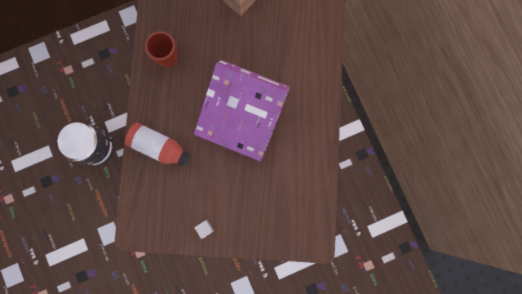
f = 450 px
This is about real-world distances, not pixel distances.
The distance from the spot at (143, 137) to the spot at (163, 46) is 7.8 inches.
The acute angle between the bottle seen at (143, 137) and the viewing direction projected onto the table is 66°.
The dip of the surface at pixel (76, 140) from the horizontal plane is 0°.
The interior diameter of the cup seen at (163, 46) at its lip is 1.9 inches.
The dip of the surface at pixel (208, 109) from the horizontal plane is 28°.
